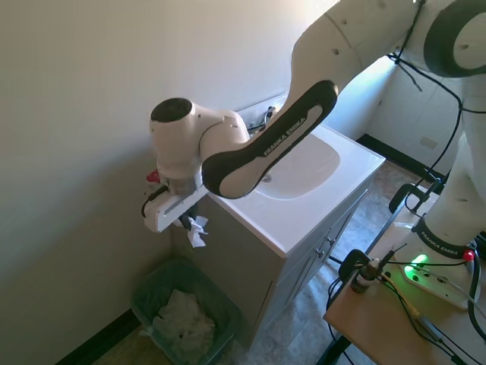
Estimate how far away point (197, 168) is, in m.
0.574
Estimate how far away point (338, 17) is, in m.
0.442
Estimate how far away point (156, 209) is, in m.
0.577
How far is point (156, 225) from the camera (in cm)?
60.1
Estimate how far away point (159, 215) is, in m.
0.592
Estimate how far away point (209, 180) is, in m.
0.479
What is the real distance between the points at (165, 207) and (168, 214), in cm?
2.6
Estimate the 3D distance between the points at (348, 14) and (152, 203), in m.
0.457
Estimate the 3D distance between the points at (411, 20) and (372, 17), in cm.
6.0
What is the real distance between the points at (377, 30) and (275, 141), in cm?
20.9
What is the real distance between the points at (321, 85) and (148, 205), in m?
0.378
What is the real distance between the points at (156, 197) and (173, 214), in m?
0.065
